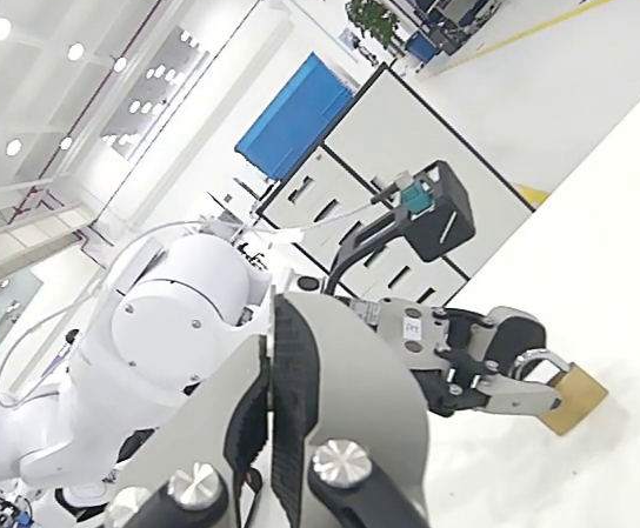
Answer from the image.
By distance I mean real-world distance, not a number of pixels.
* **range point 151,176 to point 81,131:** 1.02 m
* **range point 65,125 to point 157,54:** 1.26 m
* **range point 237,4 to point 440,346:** 6.59 m
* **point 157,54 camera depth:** 6.14 m
